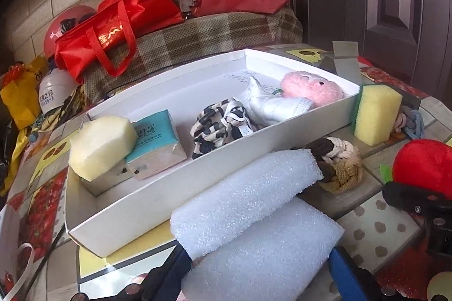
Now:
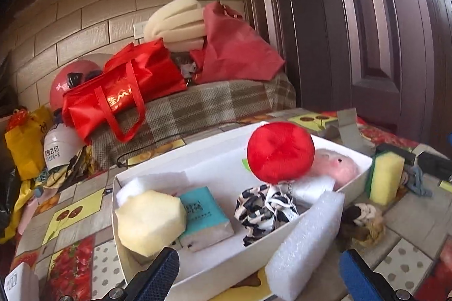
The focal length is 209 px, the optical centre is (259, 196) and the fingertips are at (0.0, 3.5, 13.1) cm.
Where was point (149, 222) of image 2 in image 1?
[94, 145]
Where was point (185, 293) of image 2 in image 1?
[116, 222]
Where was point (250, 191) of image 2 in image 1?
[212, 107]
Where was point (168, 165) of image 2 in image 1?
[144, 93]
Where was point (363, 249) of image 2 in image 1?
[325, 193]
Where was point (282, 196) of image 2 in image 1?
[239, 109]
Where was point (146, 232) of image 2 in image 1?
[87, 154]
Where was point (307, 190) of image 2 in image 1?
[277, 108]
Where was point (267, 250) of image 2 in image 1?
[207, 172]
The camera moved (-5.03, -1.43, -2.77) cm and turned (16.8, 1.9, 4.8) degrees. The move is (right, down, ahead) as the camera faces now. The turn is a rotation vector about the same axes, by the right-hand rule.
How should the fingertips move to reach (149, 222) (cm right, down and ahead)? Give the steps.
Same point in image 1: (94, 145)
Lens distortion: too large to triangulate
Estimated depth ~ 15.3 cm
Right of the camera ~ -9.0 cm
Down from the camera ~ 2.1 cm
From the fingertips = (right, down, depth) - fingertips = (-9.0, 2.1, 15.3) - (0.0, 3.5, 13.1) = (-9.0, -1.4, 2.2) cm
Between the fingers? no
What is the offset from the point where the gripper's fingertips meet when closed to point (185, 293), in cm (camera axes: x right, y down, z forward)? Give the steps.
Same point in image 1: (116, 222)
Lens distortion: too large to triangulate
Estimated depth ~ 13.0 cm
Right of the camera ~ -5.3 cm
Down from the camera ~ 6.9 cm
From the fingertips = (right, down, depth) - fingertips = (-5.3, 6.9, 13.0) - (0.0, 3.5, 13.1) = (-5.3, 3.4, -0.1) cm
Between the fingers? no
